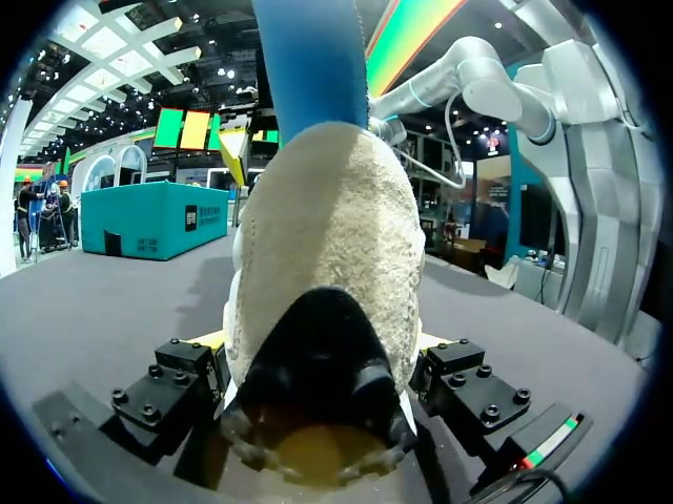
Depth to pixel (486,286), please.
0.329 metres
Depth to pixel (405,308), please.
0.063 metres
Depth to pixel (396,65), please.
2.888 metres
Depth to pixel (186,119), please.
4.251 metres
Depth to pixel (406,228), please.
0.069 metres
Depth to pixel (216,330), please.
0.155 metres
